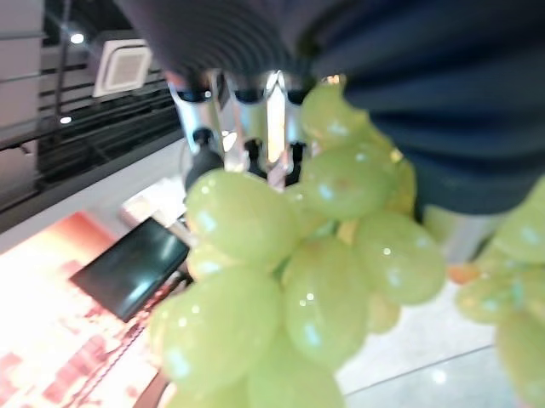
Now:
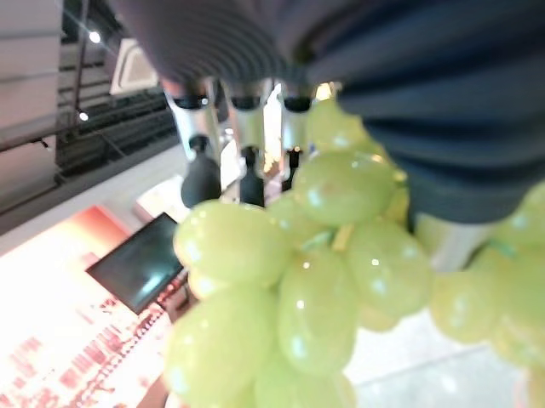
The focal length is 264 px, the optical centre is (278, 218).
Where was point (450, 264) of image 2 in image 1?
moved
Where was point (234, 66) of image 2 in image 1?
on the gripper
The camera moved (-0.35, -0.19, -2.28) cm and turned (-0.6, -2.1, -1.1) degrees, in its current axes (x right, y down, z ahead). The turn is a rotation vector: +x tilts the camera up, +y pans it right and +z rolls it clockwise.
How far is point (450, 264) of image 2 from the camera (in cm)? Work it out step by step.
In image 1: it moved, so can't triangulate
Estimated depth ~ 7.6 cm
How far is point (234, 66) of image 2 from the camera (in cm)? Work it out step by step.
In image 1: it moves with the camera, so can't triangulate
Estimated depth ~ 7.8 cm
